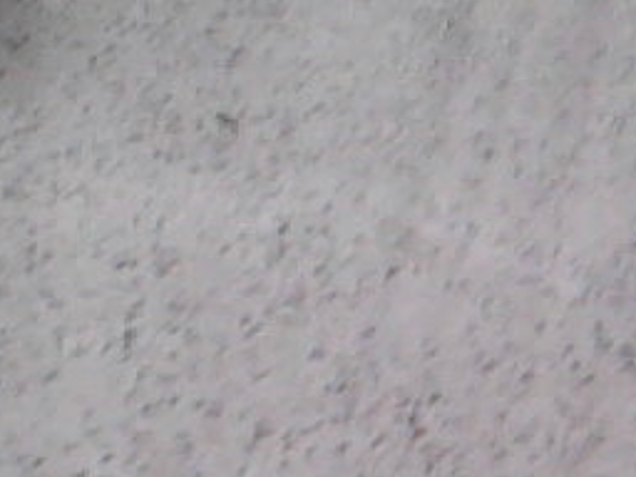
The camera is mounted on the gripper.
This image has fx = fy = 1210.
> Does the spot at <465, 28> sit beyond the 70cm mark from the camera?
nope
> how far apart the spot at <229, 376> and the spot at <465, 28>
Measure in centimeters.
Roughly 14.0cm in a straight line.
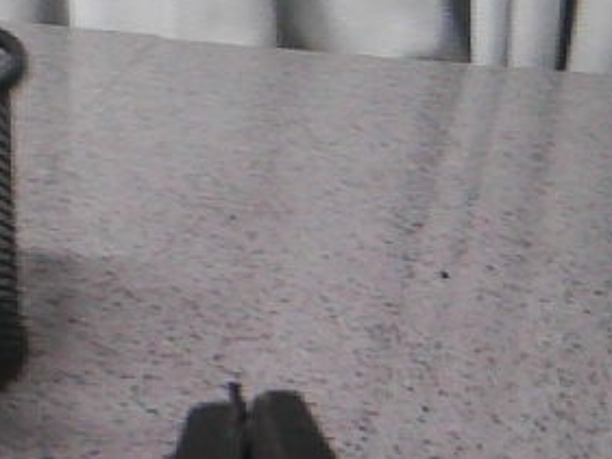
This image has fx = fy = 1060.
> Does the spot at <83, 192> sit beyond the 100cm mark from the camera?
nope
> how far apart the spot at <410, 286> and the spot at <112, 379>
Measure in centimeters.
Roughly 11.3cm in a straight line.
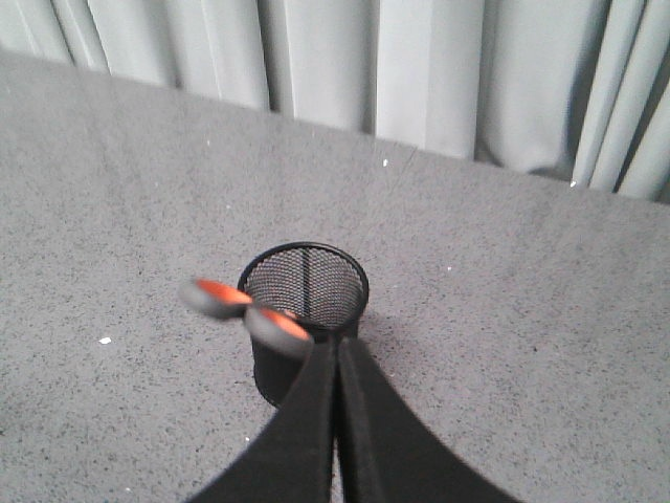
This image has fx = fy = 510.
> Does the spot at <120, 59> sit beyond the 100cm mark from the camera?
nope
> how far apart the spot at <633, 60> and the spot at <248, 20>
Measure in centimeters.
Roughly 43.3cm in a straight line.
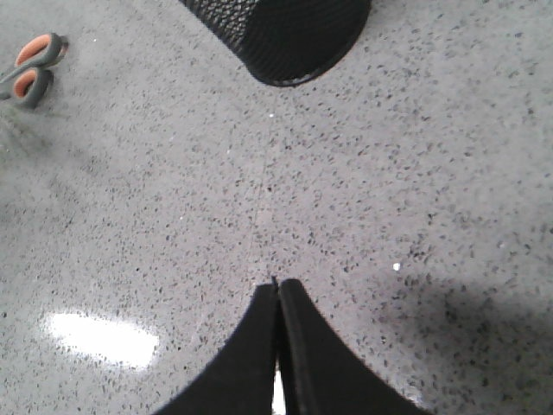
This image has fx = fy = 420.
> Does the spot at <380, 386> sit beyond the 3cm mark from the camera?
yep
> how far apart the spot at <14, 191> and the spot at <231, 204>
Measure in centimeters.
Roughly 24.4cm in a straight line.
